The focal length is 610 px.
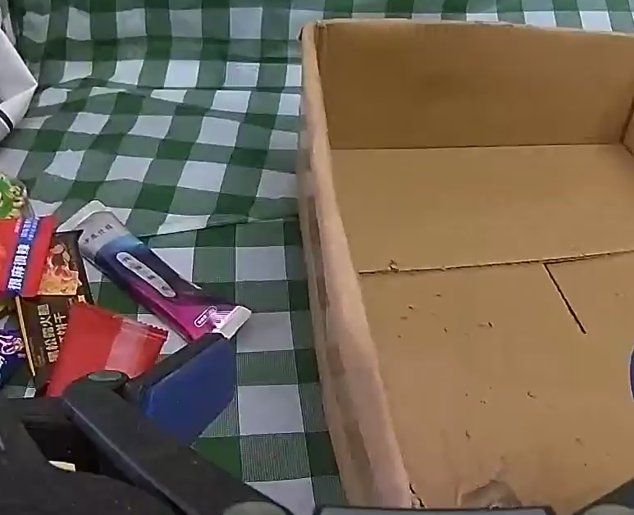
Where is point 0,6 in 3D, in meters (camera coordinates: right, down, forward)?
(-0.312, -0.222, 0.488)

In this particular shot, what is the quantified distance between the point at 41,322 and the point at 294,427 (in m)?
0.154

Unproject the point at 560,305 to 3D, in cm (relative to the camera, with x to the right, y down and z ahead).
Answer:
(13.8, 2.9, 33.0)

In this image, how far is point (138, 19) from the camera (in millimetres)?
566

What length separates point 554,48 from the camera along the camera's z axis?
15.00 inches

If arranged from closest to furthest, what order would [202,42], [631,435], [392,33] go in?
[631,435]
[392,33]
[202,42]

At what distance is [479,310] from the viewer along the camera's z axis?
33.1 centimetres

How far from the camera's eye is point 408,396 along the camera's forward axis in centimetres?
29.2

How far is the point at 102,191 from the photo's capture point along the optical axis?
1.483 feet

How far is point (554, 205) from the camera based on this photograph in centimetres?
39.4

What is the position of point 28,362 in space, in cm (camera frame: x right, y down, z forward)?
(-17.2, 6.4, 32.8)

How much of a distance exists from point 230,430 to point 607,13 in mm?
553

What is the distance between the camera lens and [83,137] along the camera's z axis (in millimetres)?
492

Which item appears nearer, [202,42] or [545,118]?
[545,118]

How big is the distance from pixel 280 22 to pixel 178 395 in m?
0.523

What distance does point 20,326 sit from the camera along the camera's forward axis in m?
0.336

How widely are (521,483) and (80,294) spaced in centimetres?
25.8

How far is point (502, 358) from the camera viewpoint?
1.003ft

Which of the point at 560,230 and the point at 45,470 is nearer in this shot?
the point at 45,470

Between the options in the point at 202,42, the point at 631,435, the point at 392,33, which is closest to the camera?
the point at 631,435

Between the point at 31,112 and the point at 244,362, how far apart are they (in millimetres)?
354

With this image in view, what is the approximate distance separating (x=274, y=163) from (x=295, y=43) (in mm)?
173
